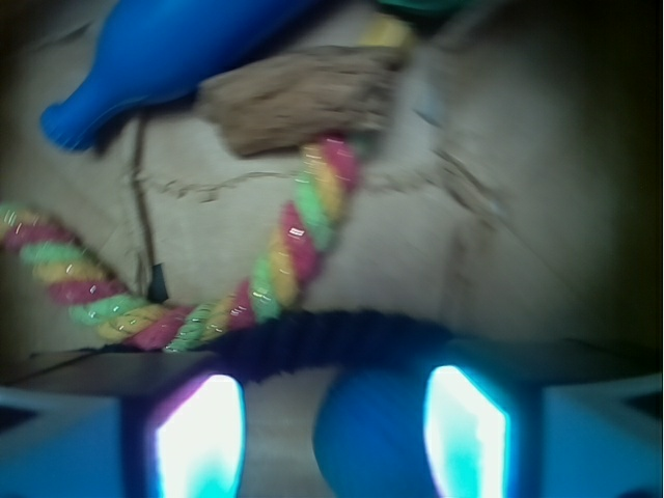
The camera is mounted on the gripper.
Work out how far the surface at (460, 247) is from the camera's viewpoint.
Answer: About 113 mm
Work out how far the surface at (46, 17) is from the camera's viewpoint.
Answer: About 118 mm
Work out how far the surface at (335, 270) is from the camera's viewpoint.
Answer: About 119 mm
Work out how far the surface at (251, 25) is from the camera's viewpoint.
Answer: About 94 mm
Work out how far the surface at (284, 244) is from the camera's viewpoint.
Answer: About 108 mm
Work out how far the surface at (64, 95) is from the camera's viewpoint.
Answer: About 122 mm
